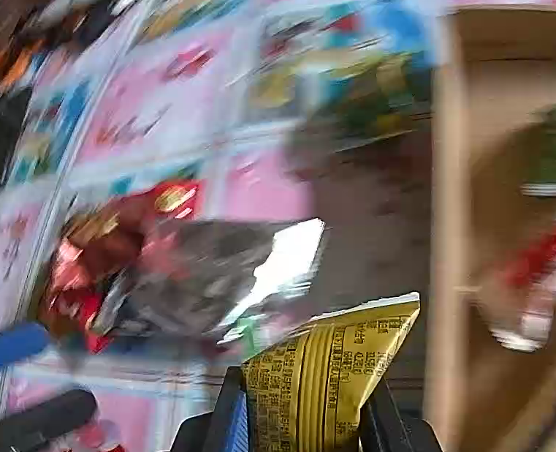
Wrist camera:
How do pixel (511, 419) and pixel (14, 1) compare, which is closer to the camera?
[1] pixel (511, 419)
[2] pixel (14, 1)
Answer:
[1]
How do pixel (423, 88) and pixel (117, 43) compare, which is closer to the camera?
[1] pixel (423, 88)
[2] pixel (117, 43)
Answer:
[1]
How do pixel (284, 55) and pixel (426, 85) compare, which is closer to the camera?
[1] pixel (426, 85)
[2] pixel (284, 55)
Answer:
[1]
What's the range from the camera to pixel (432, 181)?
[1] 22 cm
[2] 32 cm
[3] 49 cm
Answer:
[1]
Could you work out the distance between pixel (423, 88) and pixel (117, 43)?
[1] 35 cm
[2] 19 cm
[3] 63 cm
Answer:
[1]
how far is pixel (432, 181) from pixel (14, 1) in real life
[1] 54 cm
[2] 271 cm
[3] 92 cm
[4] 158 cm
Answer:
[4]
